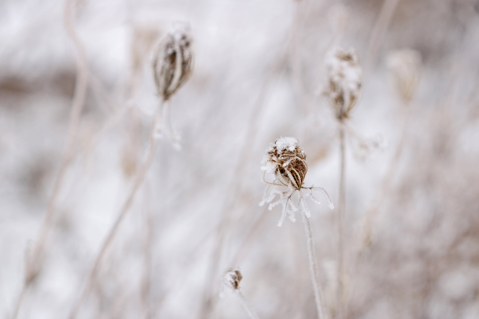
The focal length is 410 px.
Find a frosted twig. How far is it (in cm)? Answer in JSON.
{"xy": [314, 267], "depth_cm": 19.8}
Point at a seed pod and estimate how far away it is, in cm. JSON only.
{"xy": [173, 62], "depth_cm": 24.6}
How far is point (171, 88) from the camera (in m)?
0.247
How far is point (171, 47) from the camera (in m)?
0.245
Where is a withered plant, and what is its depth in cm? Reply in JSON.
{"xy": [342, 107], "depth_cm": 24.7}
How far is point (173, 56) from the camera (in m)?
0.246
